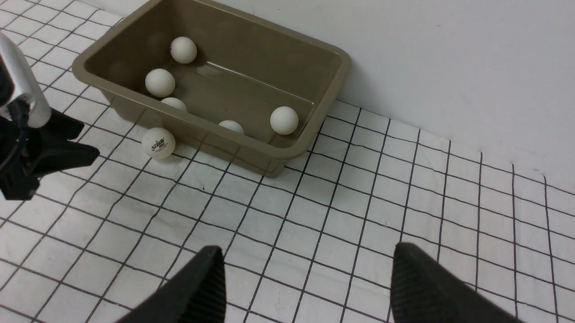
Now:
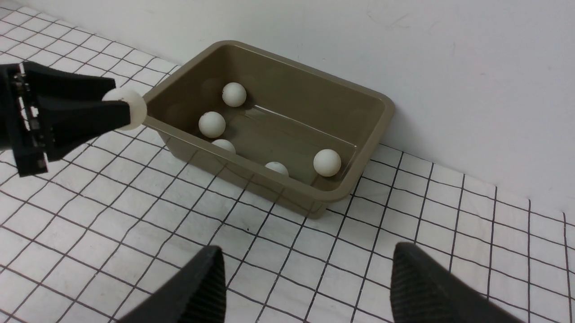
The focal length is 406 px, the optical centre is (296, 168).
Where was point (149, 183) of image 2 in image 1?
[96, 143]
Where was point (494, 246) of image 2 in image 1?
[446, 198]
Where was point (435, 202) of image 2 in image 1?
[391, 156]
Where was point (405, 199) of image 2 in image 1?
[362, 155]
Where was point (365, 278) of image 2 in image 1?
[322, 232]
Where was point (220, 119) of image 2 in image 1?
[168, 76]
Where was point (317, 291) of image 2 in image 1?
[274, 247]
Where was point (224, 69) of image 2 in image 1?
[171, 22]
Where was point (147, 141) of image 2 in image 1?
[92, 99]
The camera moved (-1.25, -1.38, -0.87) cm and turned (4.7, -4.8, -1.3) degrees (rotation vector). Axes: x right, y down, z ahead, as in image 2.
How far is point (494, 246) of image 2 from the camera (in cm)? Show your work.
Match in image 1: (446, 198)
Lens distortion: small
Without the rotation = (446, 198) rotated by (-4.7, 4.8, 1.3) degrees = (487, 237)
Disparity in y = 237 - 246 = -9 px, too small to triangulate
Depth ≈ 55.3 cm
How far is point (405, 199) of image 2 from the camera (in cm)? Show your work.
Match in image 1: (362, 155)
Lens distortion: small
Without the rotation = (362, 155) rotated by (-4.7, 4.8, 1.3) degrees = (397, 190)
Disparity in y = 190 - 199 = -9 px, too small to triangulate
Depth ≈ 59.5 cm
